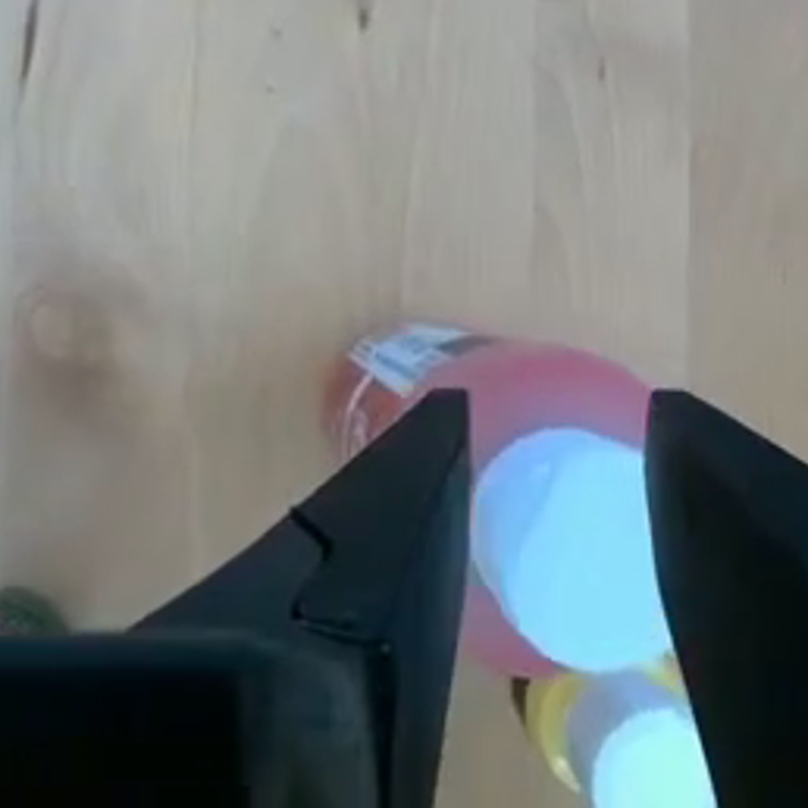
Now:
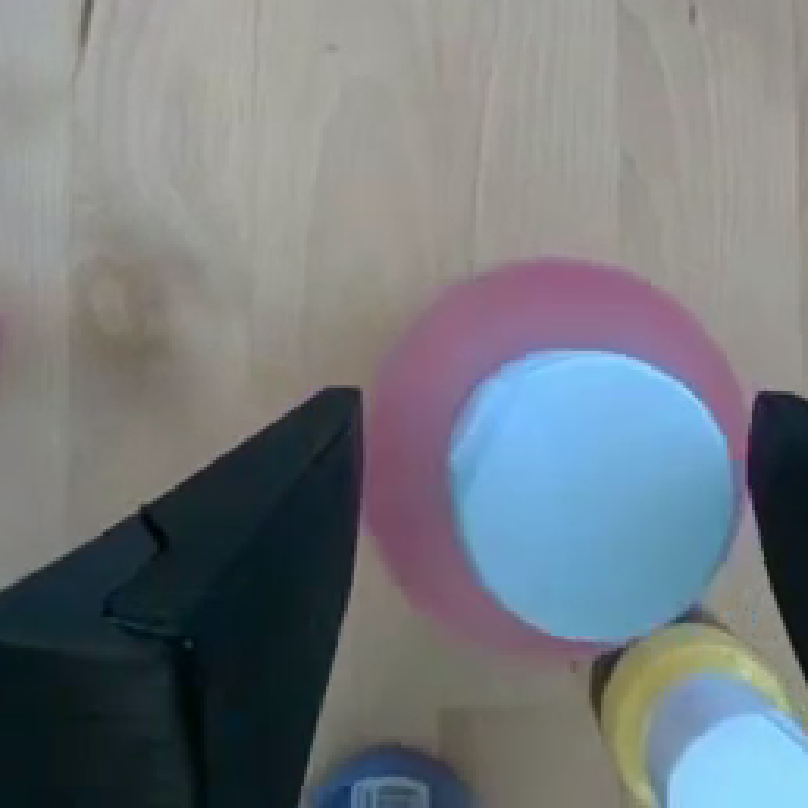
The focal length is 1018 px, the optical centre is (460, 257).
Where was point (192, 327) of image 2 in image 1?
[133, 354]
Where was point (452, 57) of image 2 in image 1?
[383, 104]
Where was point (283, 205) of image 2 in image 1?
[222, 239]
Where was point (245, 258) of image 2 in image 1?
[185, 289]
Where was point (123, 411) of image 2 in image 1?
[65, 434]
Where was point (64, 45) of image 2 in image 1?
[6, 79]
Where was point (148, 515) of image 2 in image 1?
on the gripper
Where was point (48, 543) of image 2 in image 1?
out of view
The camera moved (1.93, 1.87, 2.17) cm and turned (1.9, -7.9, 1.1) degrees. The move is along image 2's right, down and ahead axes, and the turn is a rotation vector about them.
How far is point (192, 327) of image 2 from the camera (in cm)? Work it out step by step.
Same point in image 1: (133, 354)
Lens distortion: small
Without the rotation = (133, 354) rotated by (-1.9, 7.9, -1.1) degrees = (283, 389)
Disparity in x = 283 - 192 = 91 px
Pixels from centre = 283 - 460 = -177 px
Depth = (focal length · move right - pixels from centre · move ahead) / disparity = (1018 · 1.93 - (-177) · 2.17) / 91 = (1964.74 - (-384.09)) / 91 = 2348.83 / 91 = 25.8 cm
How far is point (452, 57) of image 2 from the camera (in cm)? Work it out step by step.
Same point in image 1: (383, 104)
Lens distortion: small
Without the rotation = (383, 104) rotated by (-1.9, 7.9, -1.1) degrees = (521, 139)
Disparity in y = 139 - 57 = 82 px
Pixels from centre = 139 - 257 = -118 px
Depth = (focal length · move down - pixels from centre · move ahead) / disparity = (1018 · 1.87 - (-118) · 2.17) / 82 = (1903.66 - (-256.06)) / 82 = 2159.72 / 82 = 26.3 cm
